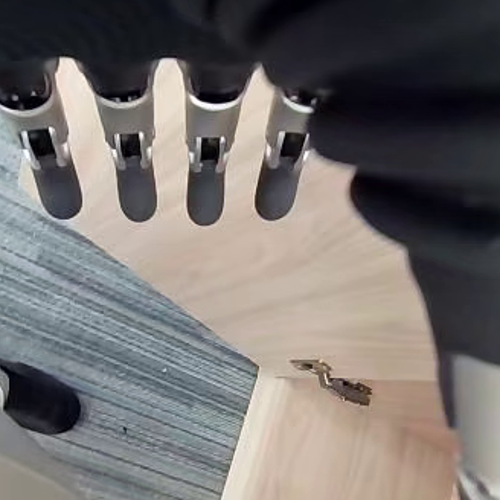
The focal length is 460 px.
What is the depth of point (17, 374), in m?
0.568
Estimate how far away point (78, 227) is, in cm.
55.8
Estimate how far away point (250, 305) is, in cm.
49.0
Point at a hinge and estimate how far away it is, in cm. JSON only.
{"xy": [333, 383], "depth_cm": 54.8}
